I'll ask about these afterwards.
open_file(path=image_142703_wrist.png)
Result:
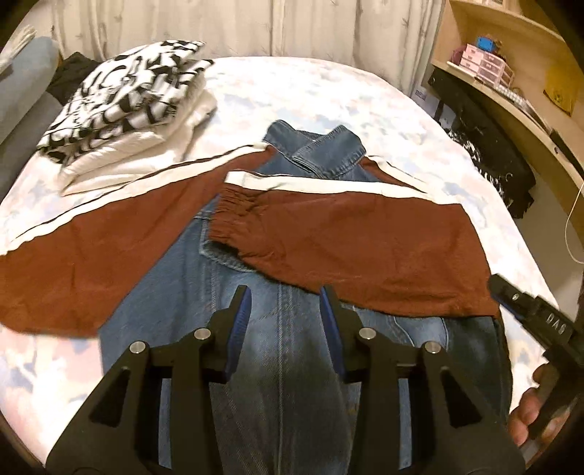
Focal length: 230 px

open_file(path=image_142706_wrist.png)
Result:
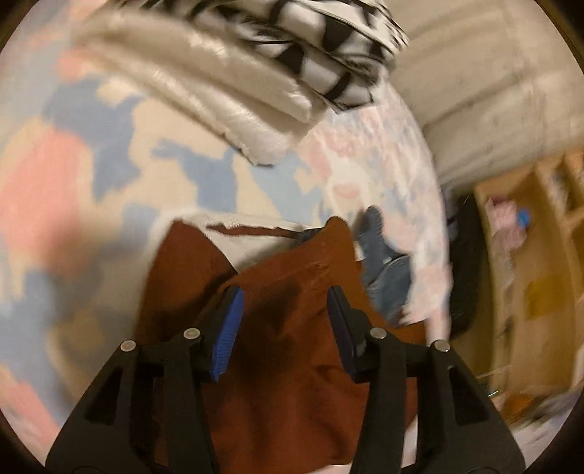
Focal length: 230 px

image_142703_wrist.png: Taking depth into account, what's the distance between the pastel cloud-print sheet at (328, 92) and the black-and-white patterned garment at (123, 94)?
67.7 centimetres

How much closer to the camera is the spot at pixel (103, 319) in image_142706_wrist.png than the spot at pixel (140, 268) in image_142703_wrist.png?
13.3 centimetres

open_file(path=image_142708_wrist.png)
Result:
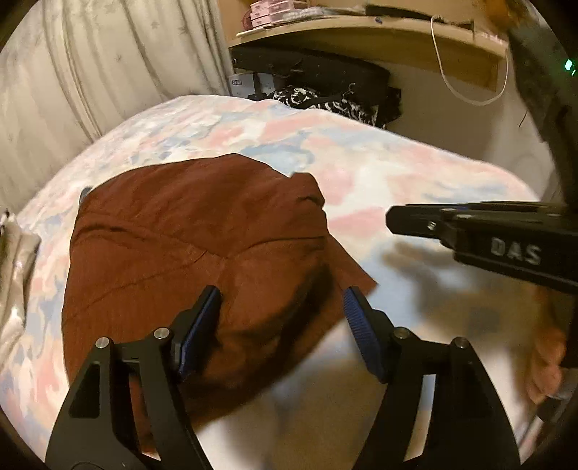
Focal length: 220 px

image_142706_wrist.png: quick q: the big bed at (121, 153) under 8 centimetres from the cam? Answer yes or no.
no

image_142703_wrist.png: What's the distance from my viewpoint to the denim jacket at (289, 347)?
20.3 centimetres

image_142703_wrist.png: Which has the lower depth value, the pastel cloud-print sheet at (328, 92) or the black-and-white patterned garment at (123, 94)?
the black-and-white patterned garment

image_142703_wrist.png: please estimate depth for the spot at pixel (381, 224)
29.6 centimetres

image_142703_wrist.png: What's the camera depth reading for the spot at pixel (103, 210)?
27.4 centimetres

